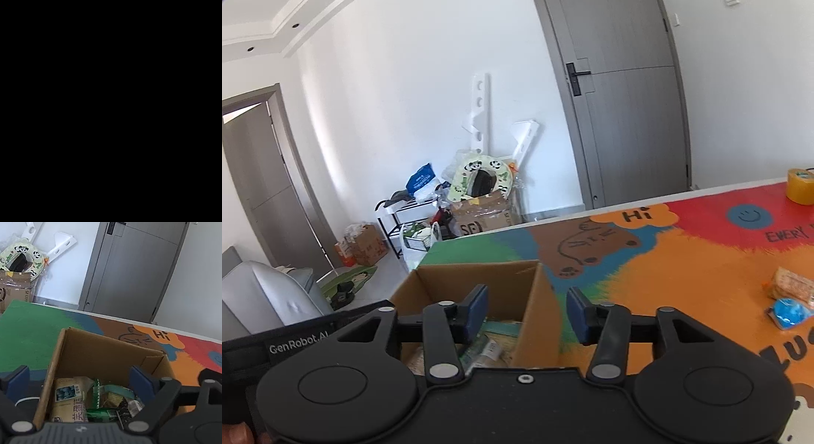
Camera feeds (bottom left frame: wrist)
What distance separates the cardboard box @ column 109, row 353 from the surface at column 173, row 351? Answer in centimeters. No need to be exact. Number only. 30
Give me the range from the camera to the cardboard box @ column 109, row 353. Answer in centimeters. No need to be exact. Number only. 27
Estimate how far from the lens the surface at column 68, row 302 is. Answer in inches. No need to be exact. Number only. 77
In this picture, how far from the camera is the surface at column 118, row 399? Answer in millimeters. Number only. 262
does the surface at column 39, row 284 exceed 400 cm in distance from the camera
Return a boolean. False
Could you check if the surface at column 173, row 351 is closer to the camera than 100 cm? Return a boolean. True
